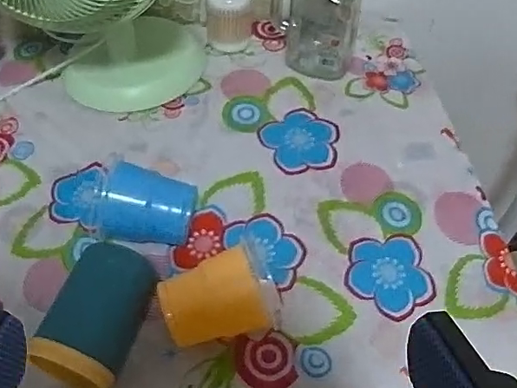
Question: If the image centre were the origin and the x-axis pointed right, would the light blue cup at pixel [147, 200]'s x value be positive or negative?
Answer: negative

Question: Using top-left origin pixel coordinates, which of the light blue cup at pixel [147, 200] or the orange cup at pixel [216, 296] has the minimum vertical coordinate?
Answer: the light blue cup

